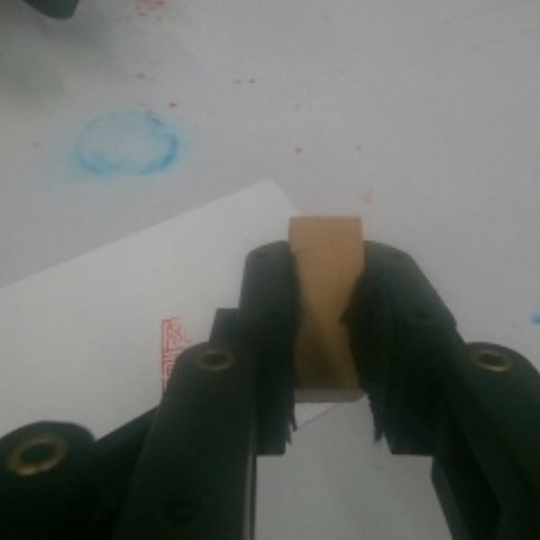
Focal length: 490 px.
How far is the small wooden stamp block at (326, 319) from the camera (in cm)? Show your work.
Physical size ≈ 3.9 cm
Endpoints: (326, 217), (326, 401)
Apparent size = 401 − 217 = 184 px
Distance from the camera = focal length × physical size ÷ apparent size = 490 × 3.9 ÷ 184 = 10.4 cm
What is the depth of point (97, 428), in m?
0.17
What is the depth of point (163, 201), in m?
0.23
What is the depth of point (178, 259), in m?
0.21
